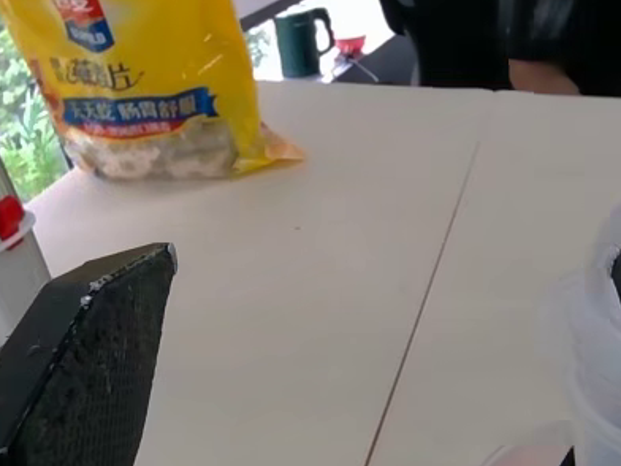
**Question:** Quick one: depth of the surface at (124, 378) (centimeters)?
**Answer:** around 8 centimeters

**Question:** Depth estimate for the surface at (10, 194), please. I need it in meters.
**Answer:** around 0.35 meters

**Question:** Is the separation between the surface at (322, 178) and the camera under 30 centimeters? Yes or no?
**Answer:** no

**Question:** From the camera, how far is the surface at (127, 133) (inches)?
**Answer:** around 20 inches

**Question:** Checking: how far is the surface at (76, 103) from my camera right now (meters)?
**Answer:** around 0.51 meters

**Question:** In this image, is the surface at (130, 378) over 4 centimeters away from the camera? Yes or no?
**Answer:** yes

